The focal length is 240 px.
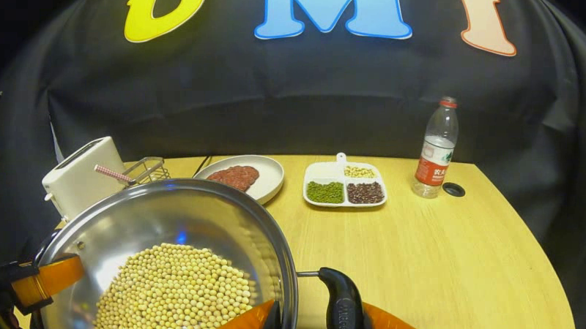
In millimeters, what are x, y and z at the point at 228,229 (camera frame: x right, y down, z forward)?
(-57, 63, 192)

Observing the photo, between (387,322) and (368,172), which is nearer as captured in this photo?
(387,322)

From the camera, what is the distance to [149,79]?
0.535m

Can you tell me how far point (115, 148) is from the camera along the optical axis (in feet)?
1.574

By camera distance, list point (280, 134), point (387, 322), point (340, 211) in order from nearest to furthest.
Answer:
point (387, 322) < point (340, 211) < point (280, 134)

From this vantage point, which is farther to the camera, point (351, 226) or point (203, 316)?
point (351, 226)

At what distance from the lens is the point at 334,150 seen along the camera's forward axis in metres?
0.591

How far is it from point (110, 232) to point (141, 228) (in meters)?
0.039

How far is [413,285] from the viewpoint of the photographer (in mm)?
236

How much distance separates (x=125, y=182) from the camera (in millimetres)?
395

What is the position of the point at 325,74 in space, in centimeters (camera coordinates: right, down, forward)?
(6.8, -23.5, 49.4)

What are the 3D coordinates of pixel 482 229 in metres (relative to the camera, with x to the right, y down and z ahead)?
(0.340, 0.114, 0.306)

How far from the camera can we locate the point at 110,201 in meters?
0.195

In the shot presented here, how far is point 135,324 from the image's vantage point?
0.121 meters

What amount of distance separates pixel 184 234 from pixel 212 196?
63mm

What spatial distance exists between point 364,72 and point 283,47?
18.8 cm

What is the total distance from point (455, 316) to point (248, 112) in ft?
1.997

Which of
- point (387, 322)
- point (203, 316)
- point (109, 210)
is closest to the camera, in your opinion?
point (387, 322)

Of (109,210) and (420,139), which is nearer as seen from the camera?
(109,210)

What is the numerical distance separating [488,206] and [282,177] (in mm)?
443

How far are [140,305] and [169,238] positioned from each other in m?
0.086

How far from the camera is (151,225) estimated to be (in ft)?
0.688

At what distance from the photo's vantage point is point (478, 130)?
1.550ft
